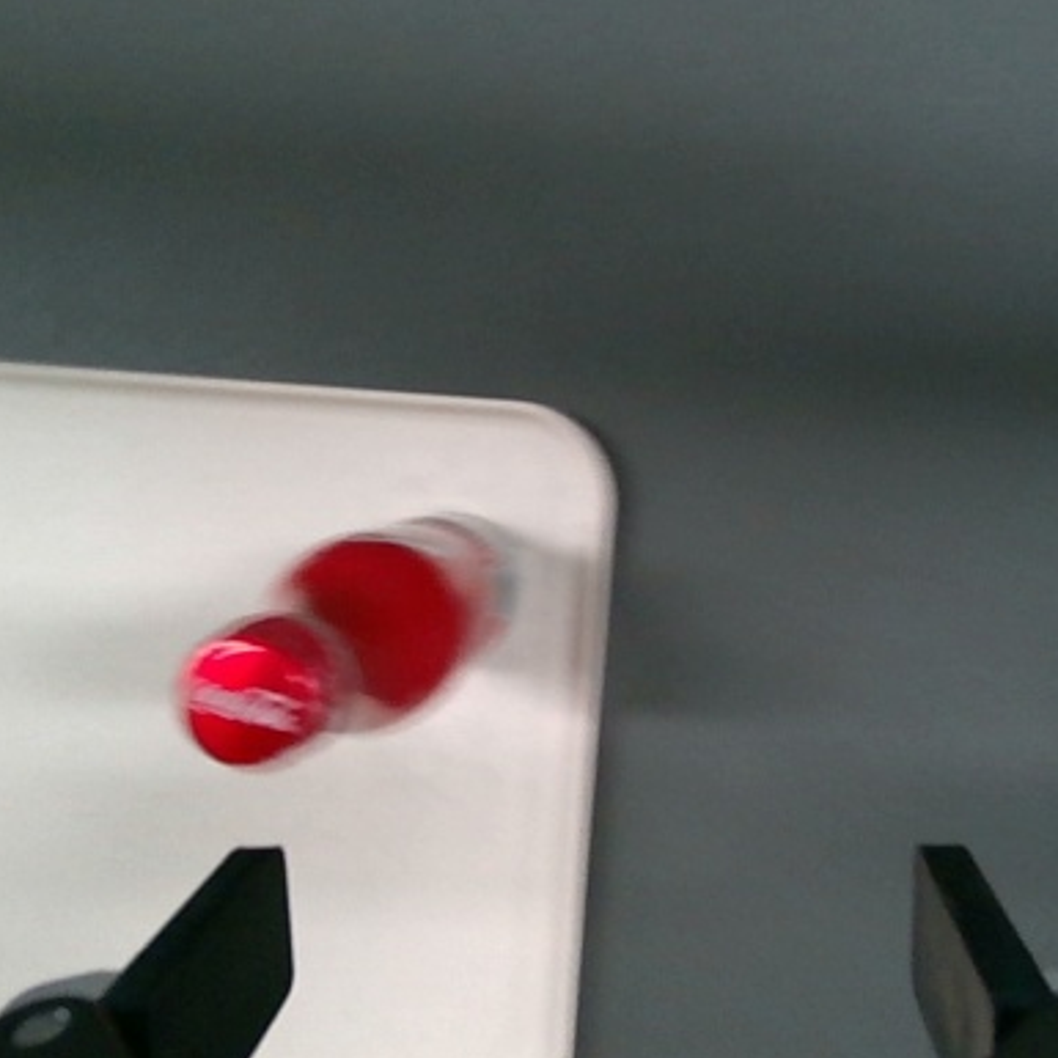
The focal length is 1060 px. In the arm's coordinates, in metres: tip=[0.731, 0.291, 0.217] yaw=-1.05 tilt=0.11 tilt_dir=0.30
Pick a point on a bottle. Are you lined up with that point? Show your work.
Bottle: at (358, 641)
Spot straight below the gripper: (618, 637)
Gap right in the image ≈ -0.059 m
Gap up in the image ≈ 0.020 m
Image right, in the arm's axes = (cos(yaw), sin(yaw)) = (cos(-1.05), sin(-1.05)) = (0.498, -0.867)
Image up, in the arm's axes = (-sin(yaw), cos(yaw)) = (0.867, 0.498)
Move = gap right × image right + gap up × image up = -0.059 × (0.498, -0.867) + 0.020 × (0.867, 0.498) = (-0.012, 0.061) m
Target = tip + move = (0.731, 0.291) + (-0.012, 0.061) = (0.719, 0.352) m
Distance to move = √((-0.012)² + 0.061²) = 0.062 m
Lined up (within 0.02 m)? 0.062 ≥ 0.02, so no
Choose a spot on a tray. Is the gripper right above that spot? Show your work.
Tray: at (12, 556)
Spot straight below the gripper: (618, 637)
Gap right in the image ≈ -0.217 m
Gap up in the image ≈ 0.034 m
Image right, in the arm's axes = (cos(yaw), sin(yaw)) = (cos(-1.05), sin(-1.05)) = (0.498, -0.867)
Image up, in the arm's axes = (-sin(yaw), cos(yaw)) = (0.867, 0.498)
Move = gap right × image right + gap up × image up = -0.217 × (0.498, -0.867) + 0.034 × (0.867, 0.498) = (-0.079, 0.205) m
Target = tip + move = (0.731, 0.291) + (-0.079, 0.205) = (0.652, 0.496) m
Distance to move = √((-0.079)² + 0.205²) = 0.220 m
Lined up (within 0.02 m)? 0.220 ≥ 0.02, so no
